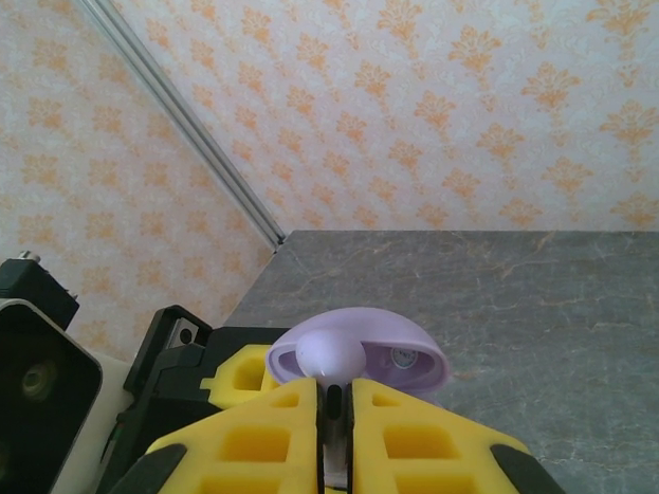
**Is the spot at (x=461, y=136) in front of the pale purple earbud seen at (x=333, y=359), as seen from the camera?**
Nope

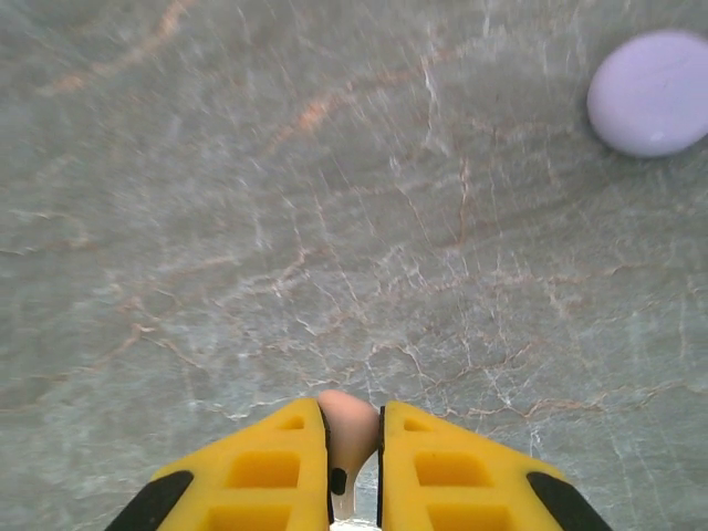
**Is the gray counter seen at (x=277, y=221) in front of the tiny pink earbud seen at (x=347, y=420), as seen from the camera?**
Nope

